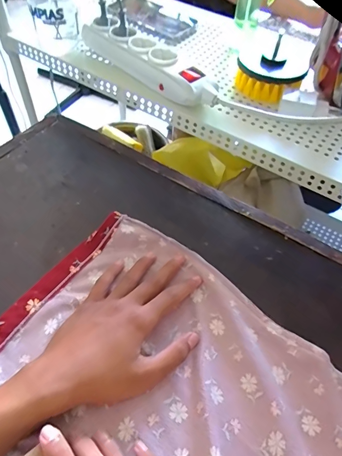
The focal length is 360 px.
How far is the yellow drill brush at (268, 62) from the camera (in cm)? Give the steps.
Opposite edges: (284, 33), (263, 104)
Actual size across the view ≈ 10.3 cm
Apparent size = √((284 − 263)² + (104 − 33)²) = 74 px
Distance = focal length × actual size / apparent size = 360 × 10.3 / 74 = 50.1 cm
